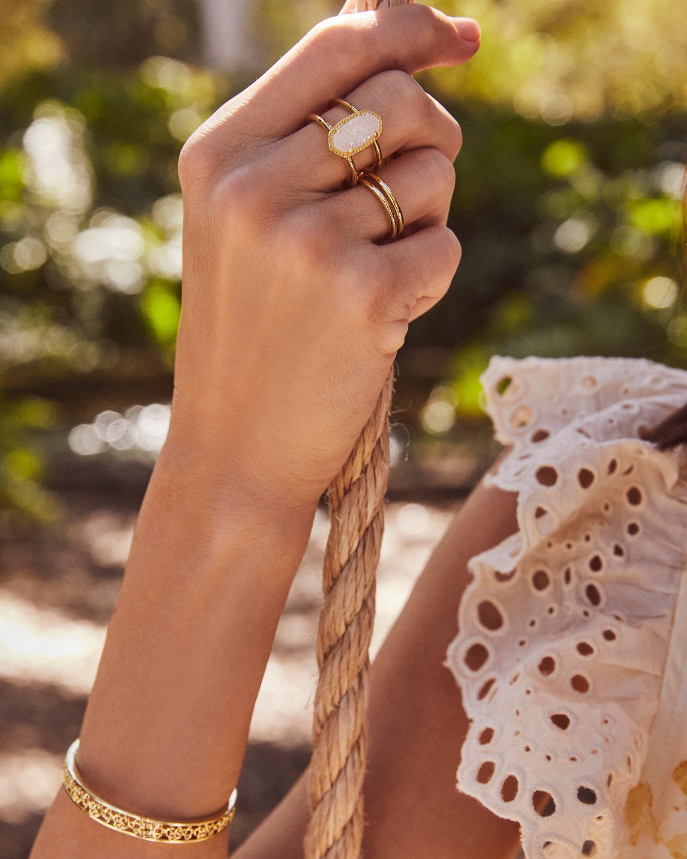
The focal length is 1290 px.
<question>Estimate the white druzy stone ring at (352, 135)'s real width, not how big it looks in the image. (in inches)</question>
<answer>0.8 in</answer>
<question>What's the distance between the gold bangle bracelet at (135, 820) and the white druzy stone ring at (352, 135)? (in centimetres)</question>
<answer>26.4 cm</answer>
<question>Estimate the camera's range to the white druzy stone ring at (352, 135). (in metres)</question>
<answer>0.440 m</answer>
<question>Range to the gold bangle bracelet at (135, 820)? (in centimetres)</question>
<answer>48.3 cm</answer>
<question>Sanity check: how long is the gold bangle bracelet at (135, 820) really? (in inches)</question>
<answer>2.4 in</answer>
